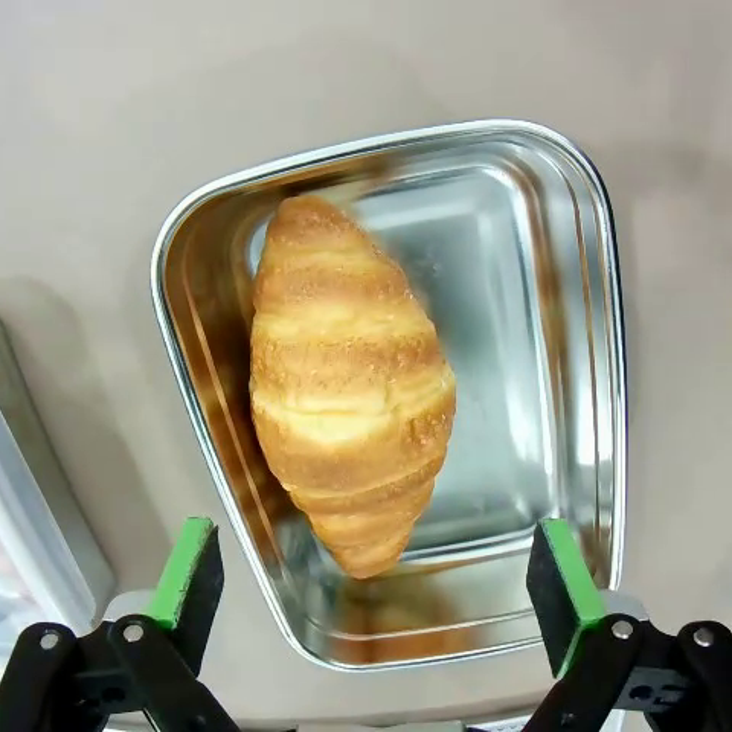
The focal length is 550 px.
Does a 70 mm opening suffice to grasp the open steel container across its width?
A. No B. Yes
A. No
